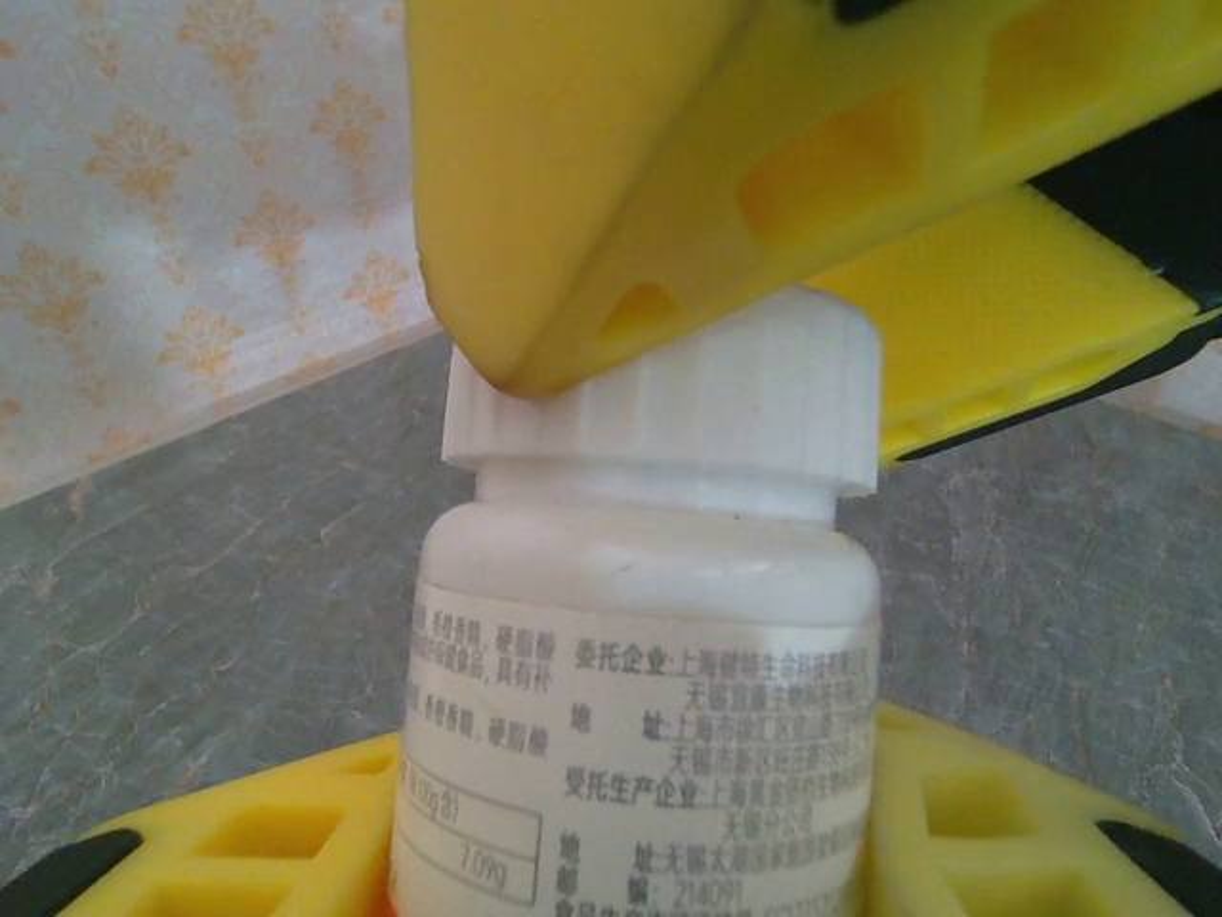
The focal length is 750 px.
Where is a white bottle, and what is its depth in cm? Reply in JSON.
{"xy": [638, 734], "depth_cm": 5.1}
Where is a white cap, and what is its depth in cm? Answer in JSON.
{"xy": [766, 392], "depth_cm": 5.5}
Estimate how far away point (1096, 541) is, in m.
0.423
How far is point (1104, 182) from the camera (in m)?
0.087
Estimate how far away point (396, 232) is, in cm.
60.1
